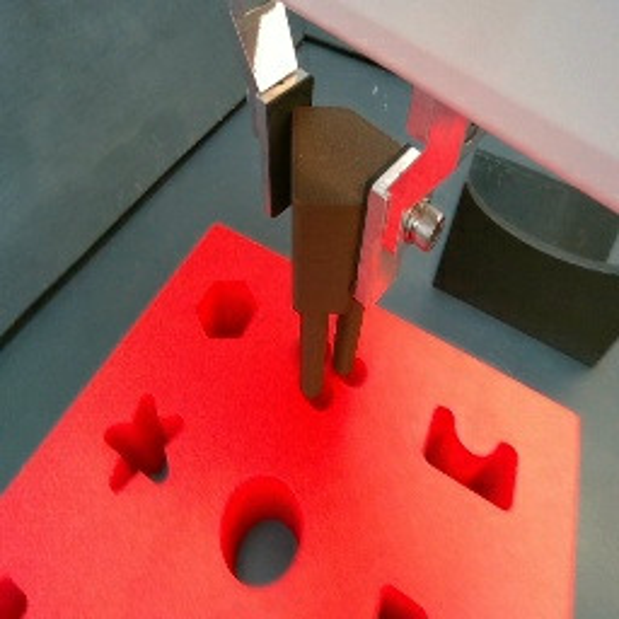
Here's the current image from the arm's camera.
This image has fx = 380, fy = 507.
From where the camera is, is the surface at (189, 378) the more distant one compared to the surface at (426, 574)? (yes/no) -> yes
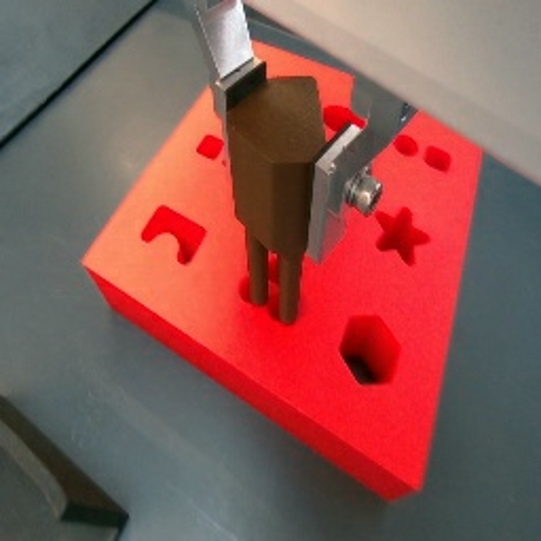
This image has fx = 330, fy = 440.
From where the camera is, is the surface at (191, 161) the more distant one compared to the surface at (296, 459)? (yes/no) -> yes
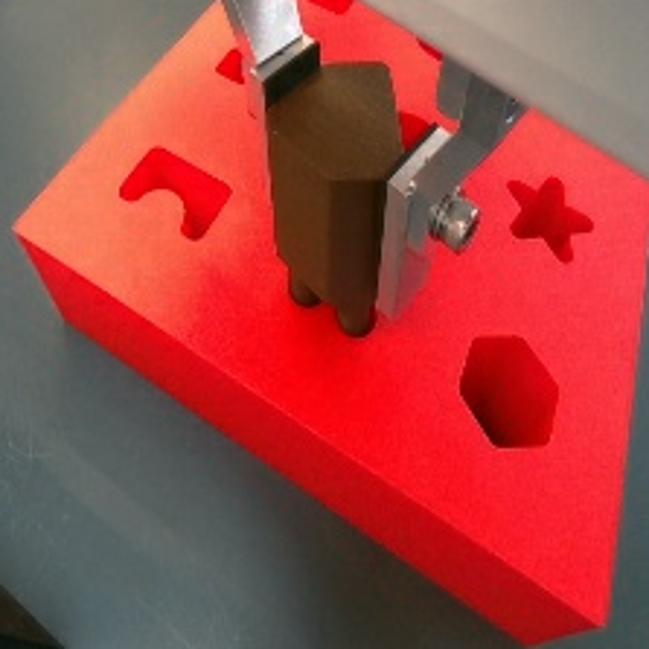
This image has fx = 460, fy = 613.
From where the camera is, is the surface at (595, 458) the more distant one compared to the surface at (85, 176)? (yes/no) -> no
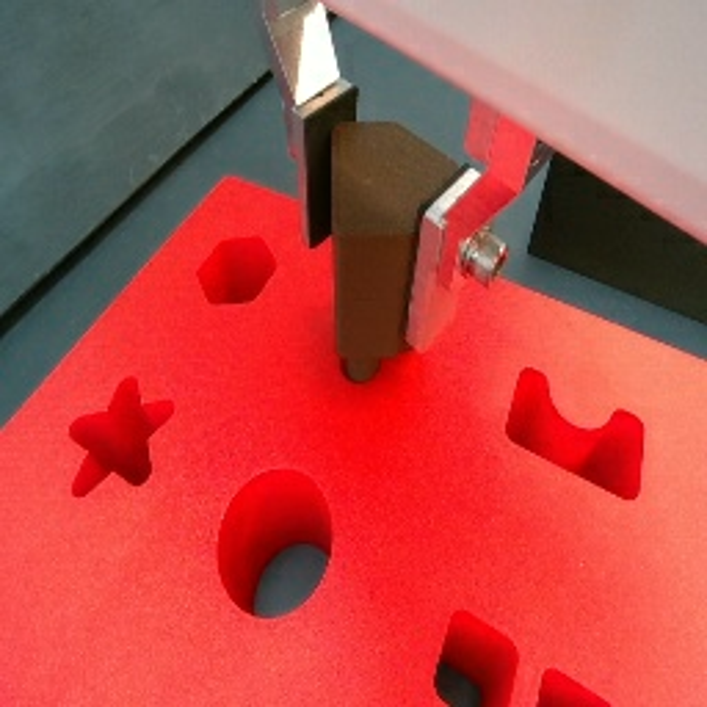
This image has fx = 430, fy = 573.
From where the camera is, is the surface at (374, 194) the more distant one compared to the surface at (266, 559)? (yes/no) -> no
